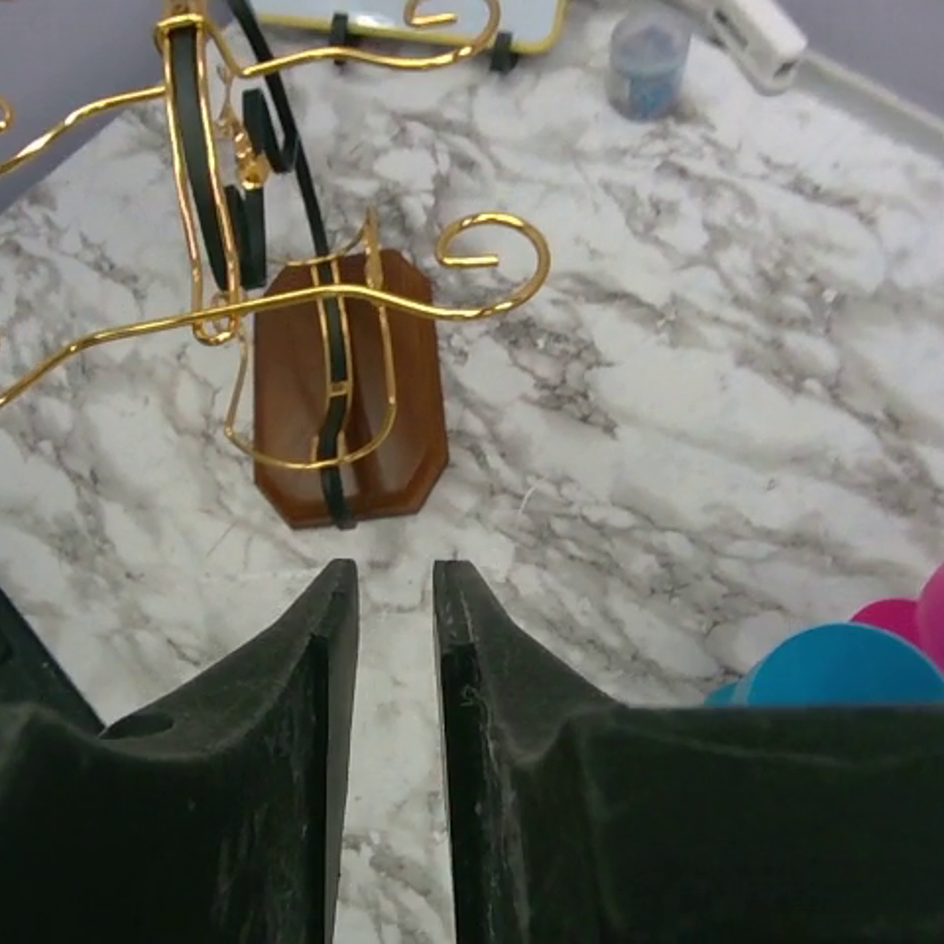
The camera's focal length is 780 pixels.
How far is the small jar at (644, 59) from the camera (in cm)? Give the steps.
Real span ≈ 5.6 cm
Edges: (610, 53), (683, 68)
Span in the image = √((683 − 610)² + (68 − 53)²) = 75 px
Distance from the camera = focal length × real span / span in the image = 780 × 5.6 / 75 = 58.2 cm
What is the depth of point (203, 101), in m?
0.30
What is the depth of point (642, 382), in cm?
53.8
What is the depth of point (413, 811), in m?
0.46
